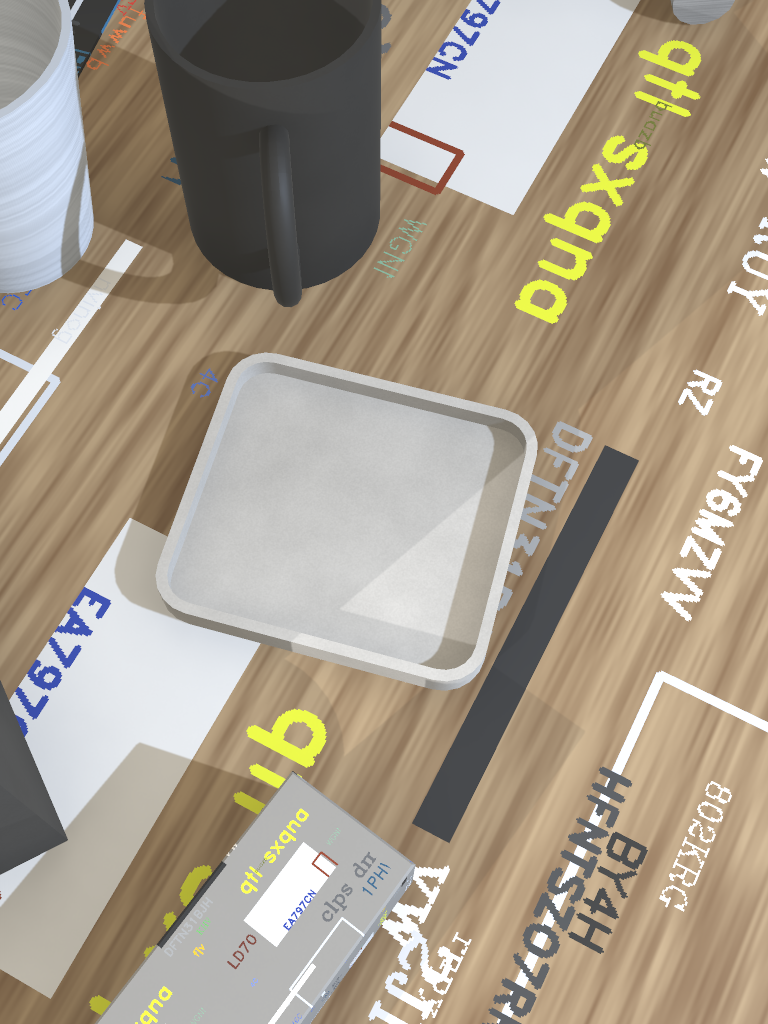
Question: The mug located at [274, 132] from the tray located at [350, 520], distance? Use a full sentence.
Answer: A straight line from the mug located at [274, 132] to the tray located at [350, 520] would be 13.6 cm long.

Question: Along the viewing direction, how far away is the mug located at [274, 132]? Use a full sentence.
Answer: The mug located at [274, 132] lies at roughly 42.0 cm from the camera.

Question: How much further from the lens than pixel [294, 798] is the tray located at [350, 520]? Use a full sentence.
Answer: The depth gap between pixel [294, 798] and the farther tray located at [350, 520] is 7.5 cm.

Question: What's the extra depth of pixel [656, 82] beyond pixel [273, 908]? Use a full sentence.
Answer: The distance from the camera to pixel [656, 82] exceeds that to pixel [273, 908] by 17.4 cm.

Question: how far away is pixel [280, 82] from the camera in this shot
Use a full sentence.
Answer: From the lens, pixel [280, 82] is about 40.9 cm away.

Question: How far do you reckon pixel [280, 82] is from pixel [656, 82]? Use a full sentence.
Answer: The distance of pixel [280, 82] from pixel [656, 82] is about 21.3 cm.

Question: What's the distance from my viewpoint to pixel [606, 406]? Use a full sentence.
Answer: Pixel [606, 406] sits 49.1 cm from the camera.

